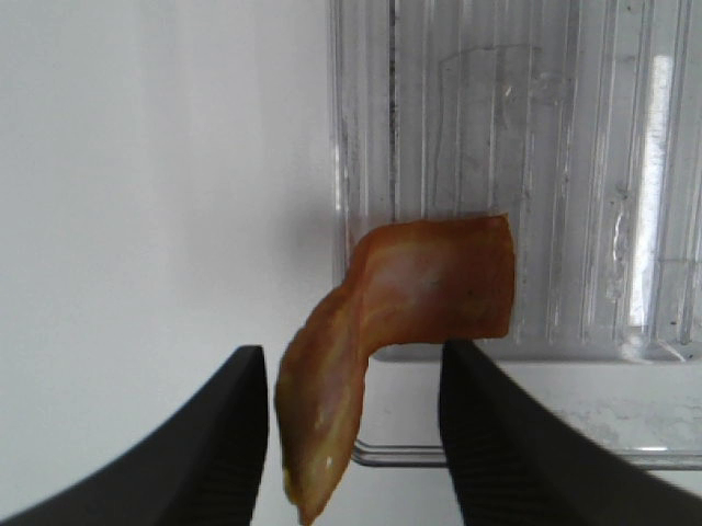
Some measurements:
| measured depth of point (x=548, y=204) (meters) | 0.181 |
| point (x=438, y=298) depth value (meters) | 0.183 |
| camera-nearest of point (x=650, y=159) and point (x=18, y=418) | point (x=650, y=159) |
